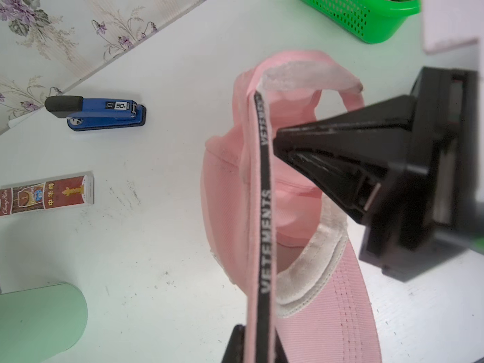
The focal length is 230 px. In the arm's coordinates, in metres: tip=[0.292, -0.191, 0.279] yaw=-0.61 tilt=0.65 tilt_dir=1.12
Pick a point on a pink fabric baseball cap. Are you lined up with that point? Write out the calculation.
Pink fabric baseball cap: at (323, 321)
Where the gripper would land if lowered straight down: (278, 270)
Gap right in the image ~ 0.037 m
Gap up in the image ~ -0.014 m
Image right, in the arm's axes = (cos(yaw), sin(yaw)) = (cos(-0.61), sin(-0.61)) = (0.820, -0.573)
Image up, in the arm's axes = (-sin(yaw), cos(yaw)) = (0.573, 0.820)
Move = gap right * image right + gap up * image up = 0.037 * (0.820, -0.573) + (-0.014) * (0.573, 0.820) = (0.022, -0.033) m
Goal = tip + move = (0.292, -0.191) + (0.022, -0.033) = (0.314, -0.224) m
Length of the move = sqrt(0.022**2 + (-0.033)**2) = 0.040 m
Lined up (within 0.02 m)? 0.040 >= 0.02, so no
